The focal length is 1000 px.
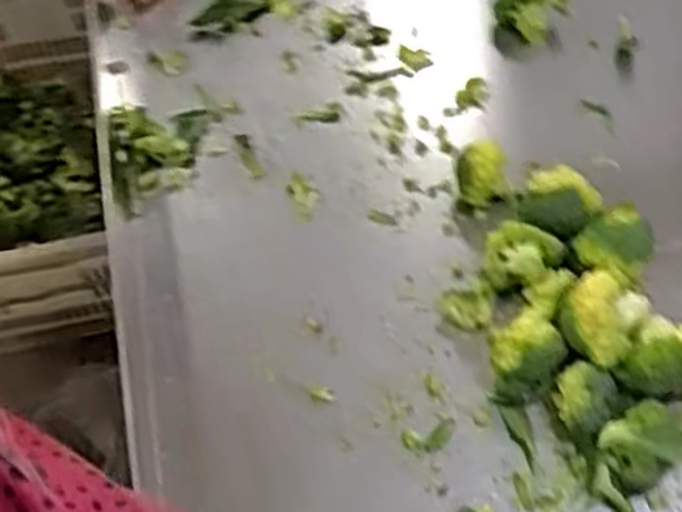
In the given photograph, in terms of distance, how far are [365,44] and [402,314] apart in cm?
22.1

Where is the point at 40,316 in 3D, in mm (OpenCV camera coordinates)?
(-395, 82, 1420)

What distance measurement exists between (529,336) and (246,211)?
212 millimetres

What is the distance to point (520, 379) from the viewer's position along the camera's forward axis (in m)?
0.575

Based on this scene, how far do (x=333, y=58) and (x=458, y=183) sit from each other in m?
0.147

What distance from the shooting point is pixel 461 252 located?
2.077 ft

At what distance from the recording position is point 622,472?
0.535 meters

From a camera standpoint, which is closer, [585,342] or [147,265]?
[585,342]

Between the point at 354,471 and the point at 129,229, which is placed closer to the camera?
the point at 354,471

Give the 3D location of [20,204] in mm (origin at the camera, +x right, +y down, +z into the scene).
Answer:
(-458, -73, 1552)

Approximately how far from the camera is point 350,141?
0.683 metres

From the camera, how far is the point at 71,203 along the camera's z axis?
1.550 metres

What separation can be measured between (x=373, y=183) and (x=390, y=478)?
0.667 feet

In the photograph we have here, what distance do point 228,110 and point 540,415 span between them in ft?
0.993

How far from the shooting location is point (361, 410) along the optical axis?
0.584 m

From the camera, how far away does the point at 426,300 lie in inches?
24.45

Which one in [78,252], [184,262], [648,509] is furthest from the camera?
[78,252]

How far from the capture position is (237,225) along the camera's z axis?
26.32 inches

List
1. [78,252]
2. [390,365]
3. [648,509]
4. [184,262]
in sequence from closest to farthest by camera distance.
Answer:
1. [648,509]
2. [390,365]
3. [184,262]
4. [78,252]

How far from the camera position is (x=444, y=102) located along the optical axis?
0.711m

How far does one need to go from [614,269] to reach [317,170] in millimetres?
210

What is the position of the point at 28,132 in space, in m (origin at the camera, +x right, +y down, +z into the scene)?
(-0.469, -0.188, 1.633)

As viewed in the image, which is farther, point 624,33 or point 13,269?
point 13,269
